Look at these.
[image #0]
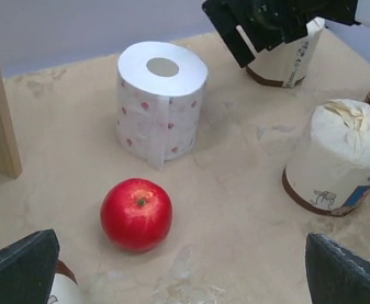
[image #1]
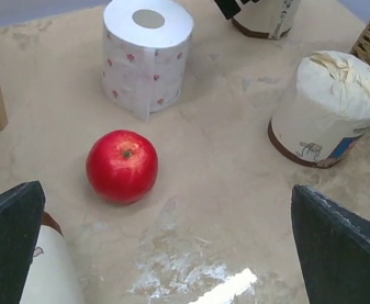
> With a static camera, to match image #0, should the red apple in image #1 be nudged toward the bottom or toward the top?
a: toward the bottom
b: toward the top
a: toward the bottom
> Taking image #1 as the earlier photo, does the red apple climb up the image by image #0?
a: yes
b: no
b: no
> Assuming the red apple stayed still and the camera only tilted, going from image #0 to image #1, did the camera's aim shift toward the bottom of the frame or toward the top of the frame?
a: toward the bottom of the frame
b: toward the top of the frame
a: toward the bottom of the frame
